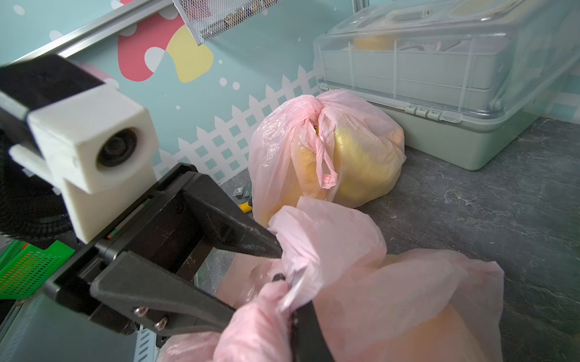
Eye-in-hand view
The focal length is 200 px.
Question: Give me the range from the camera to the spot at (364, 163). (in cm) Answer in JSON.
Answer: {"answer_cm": 30.4}

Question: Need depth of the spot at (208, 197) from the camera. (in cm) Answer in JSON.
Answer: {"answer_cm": 14.6}

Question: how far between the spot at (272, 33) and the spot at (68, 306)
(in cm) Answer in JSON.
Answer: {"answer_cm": 63.9}

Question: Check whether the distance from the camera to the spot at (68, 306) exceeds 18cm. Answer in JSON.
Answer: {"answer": false}

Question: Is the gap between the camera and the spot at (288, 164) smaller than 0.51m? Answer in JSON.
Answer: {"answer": true}

